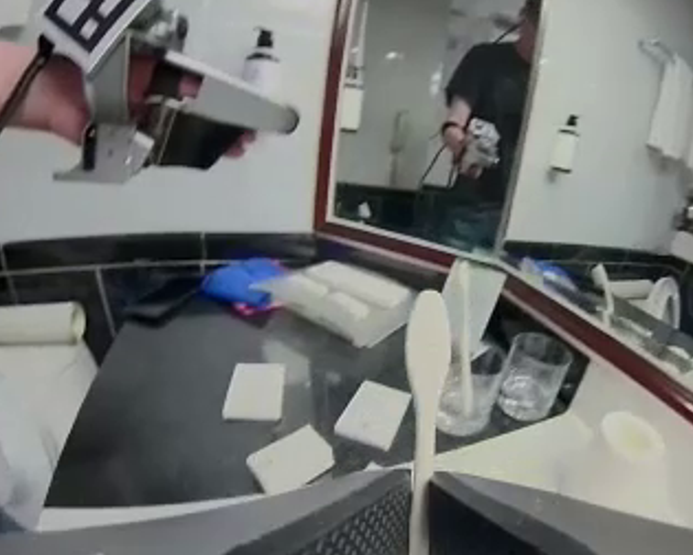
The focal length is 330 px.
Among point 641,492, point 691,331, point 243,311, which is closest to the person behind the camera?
point 641,492

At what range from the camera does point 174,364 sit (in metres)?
0.44

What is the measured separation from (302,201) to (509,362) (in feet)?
1.70

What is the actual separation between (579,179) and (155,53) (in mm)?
1069

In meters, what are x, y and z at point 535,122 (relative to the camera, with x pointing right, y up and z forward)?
(0.475, 0.421, 0.734)

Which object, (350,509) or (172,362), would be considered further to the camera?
(172,362)

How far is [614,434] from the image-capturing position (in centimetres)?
20.4

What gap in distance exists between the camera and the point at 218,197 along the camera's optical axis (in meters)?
0.66

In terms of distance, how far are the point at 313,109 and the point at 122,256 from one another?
486 millimetres

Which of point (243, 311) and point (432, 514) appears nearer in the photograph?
point (432, 514)

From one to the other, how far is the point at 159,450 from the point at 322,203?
1.730 ft

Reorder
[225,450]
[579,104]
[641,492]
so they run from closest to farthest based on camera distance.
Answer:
[641,492] → [225,450] → [579,104]

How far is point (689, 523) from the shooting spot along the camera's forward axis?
168 millimetres

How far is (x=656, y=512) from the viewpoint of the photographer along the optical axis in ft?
0.60

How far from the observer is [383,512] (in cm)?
8.7

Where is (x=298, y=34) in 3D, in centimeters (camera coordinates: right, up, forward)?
(-11.0, 45.9, 57.0)

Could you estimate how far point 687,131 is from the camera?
792 mm

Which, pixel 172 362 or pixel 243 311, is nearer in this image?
pixel 172 362

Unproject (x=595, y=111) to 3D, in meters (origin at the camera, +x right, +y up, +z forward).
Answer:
(0.710, 0.520, 0.757)

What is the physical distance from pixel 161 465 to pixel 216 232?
0.49m

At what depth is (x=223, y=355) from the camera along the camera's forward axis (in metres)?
0.47

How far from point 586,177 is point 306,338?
958 millimetres

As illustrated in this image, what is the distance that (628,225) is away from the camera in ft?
3.23
